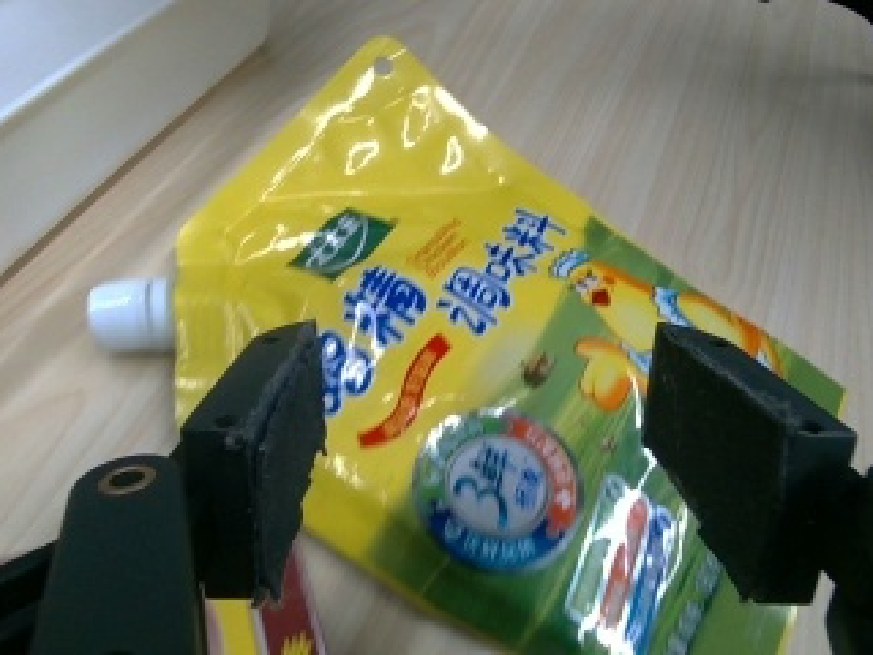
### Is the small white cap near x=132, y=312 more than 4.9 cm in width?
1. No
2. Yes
1

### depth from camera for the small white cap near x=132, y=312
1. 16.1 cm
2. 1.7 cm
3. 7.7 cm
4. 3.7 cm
1

